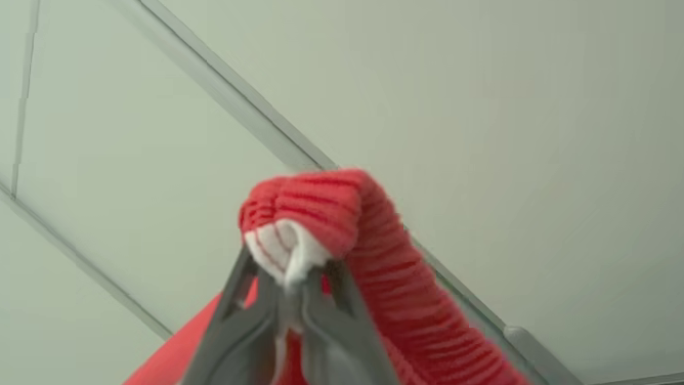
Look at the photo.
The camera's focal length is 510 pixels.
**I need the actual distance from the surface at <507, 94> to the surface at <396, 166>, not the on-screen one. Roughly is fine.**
6 in

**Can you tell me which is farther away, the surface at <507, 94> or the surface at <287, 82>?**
the surface at <287, 82>

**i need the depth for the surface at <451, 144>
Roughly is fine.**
23 in

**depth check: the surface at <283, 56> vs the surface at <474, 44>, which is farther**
the surface at <283, 56>

